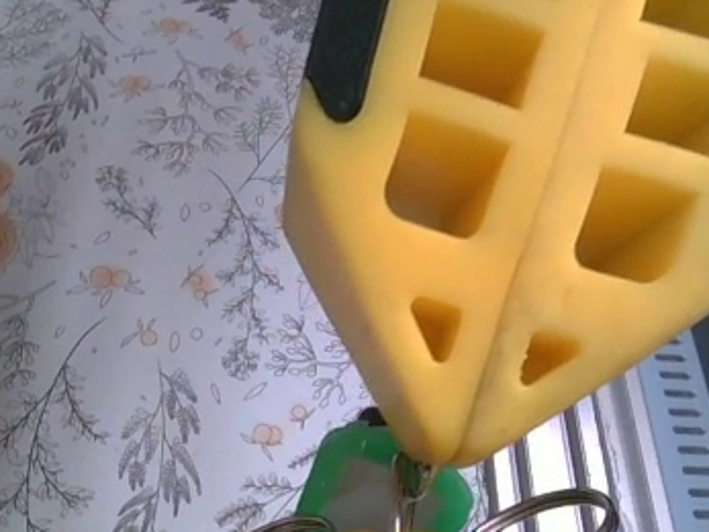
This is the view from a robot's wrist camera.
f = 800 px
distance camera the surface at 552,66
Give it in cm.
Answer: about 7.6 centimeters
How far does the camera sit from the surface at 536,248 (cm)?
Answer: about 7.7 centimeters
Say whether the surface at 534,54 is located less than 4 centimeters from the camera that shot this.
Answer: nope
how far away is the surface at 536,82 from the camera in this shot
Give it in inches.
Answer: about 3.0 inches
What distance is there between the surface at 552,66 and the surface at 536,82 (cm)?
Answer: about 0.2 centimeters
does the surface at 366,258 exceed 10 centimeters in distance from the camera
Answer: nope
